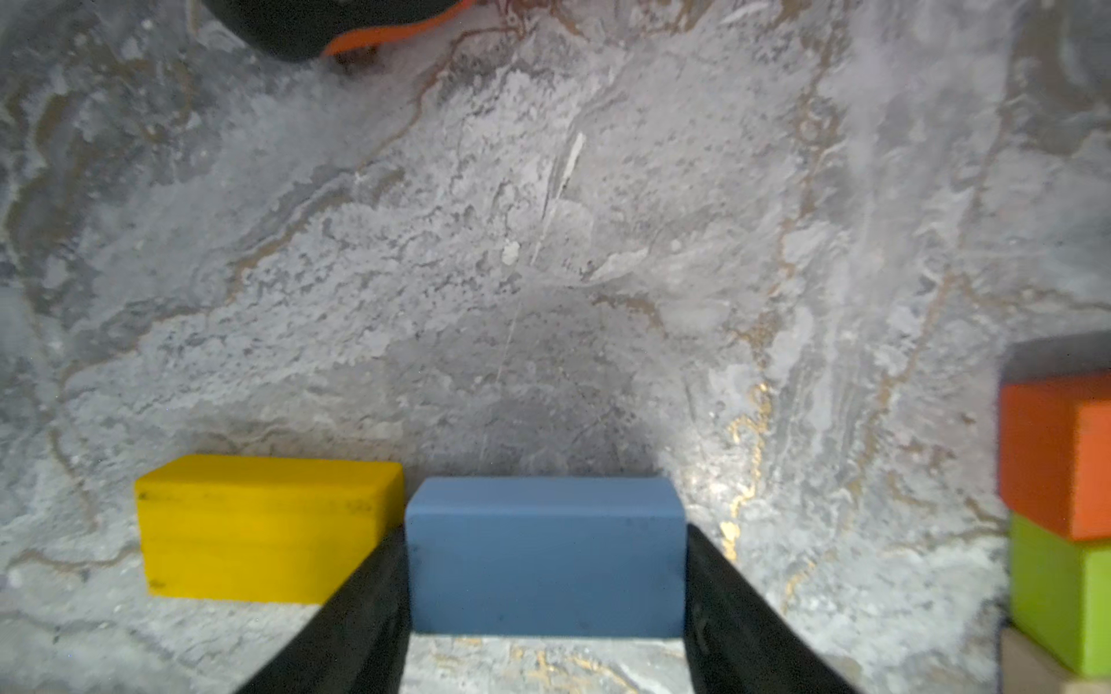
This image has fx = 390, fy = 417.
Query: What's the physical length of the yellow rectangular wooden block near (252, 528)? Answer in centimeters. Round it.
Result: Best guess, 6 centimeters.
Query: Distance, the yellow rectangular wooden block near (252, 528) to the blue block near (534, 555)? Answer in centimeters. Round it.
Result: Estimated: 7 centimeters.
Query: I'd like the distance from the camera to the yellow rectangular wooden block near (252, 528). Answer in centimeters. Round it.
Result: 9 centimeters or so.
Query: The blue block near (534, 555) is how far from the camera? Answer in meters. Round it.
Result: The depth is 0.08 meters.
